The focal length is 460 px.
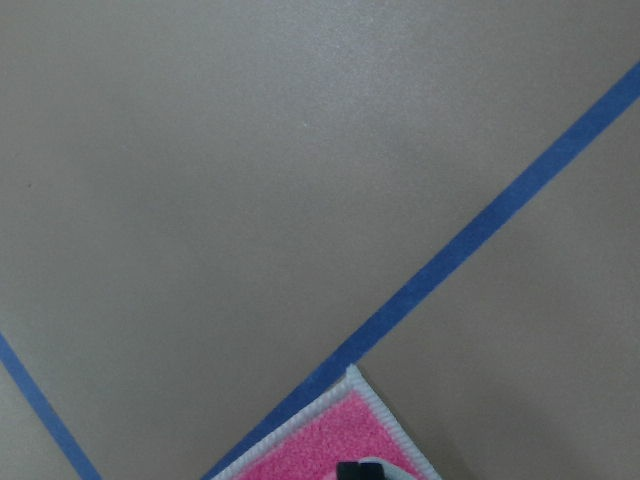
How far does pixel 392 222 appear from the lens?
205 millimetres

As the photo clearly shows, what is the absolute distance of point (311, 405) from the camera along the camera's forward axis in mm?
209

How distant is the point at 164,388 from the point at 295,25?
7.47 inches

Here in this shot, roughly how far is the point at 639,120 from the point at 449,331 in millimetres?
113

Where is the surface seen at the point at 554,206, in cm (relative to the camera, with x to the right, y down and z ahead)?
(9.6, -1.3, 18.8)

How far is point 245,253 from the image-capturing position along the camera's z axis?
8.77 inches

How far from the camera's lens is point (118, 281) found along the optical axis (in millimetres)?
241

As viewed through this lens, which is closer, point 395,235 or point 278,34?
point 395,235

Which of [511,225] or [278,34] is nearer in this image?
[511,225]

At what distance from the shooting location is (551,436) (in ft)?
0.601

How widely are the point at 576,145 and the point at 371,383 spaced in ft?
0.431

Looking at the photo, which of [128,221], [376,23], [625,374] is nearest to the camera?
[625,374]

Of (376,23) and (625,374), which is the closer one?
(625,374)

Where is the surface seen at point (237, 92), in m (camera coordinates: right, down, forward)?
(-0.041, -0.073, 0.229)

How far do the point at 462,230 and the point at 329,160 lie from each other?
6.8 cm

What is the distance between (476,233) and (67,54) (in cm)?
24.0

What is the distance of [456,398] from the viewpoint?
0.635ft

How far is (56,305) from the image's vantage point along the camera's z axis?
0.820 ft

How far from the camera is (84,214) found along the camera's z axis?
0.249 meters

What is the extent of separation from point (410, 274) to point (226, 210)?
94mm

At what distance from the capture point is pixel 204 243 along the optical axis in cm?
22.9

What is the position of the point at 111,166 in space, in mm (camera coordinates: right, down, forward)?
(-111, -38, 246)

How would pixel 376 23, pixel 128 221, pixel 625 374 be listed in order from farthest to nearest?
pixel 128 221 > pixel 376 23 > pixel 625 374
